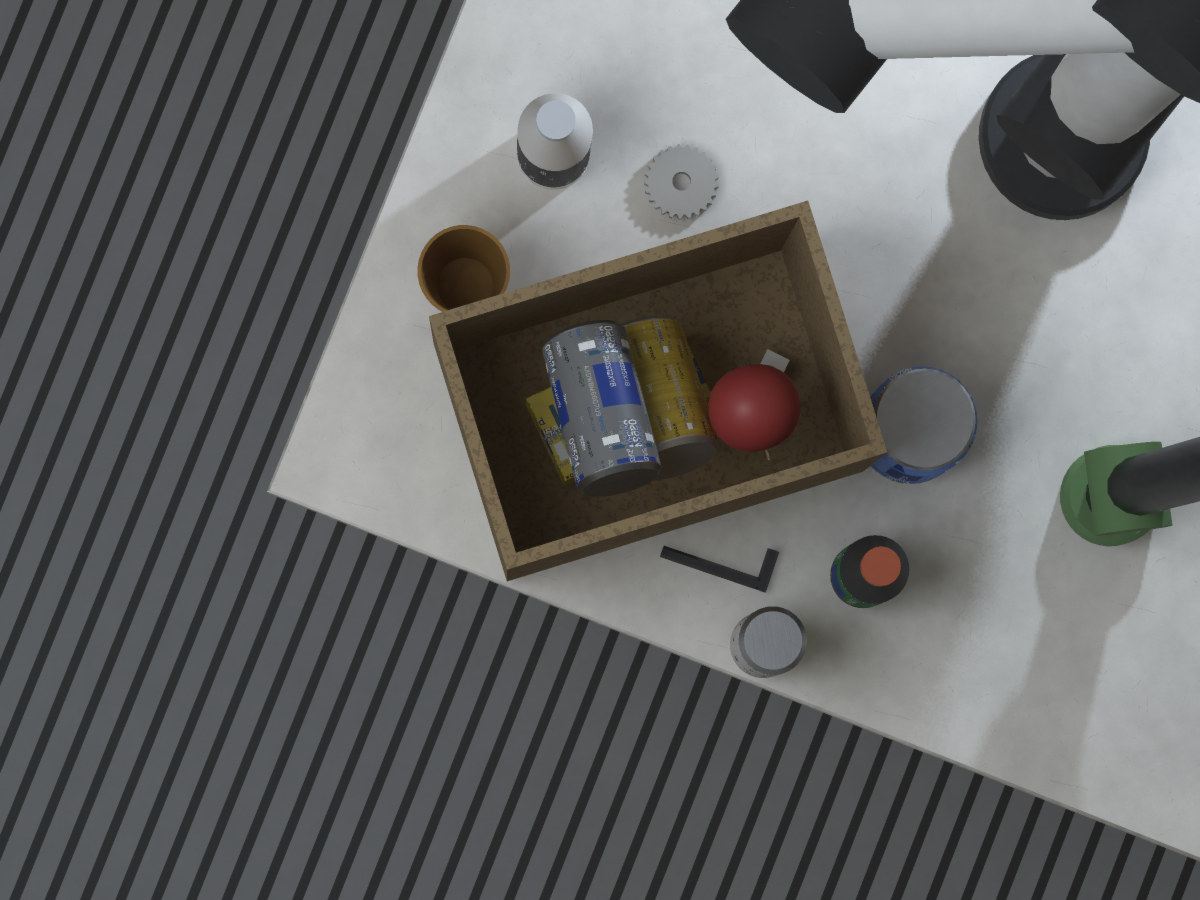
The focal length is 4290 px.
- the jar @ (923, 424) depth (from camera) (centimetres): 333
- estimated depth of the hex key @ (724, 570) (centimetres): 343
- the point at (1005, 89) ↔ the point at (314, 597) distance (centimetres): 100
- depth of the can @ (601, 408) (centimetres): 323
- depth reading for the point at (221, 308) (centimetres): 413
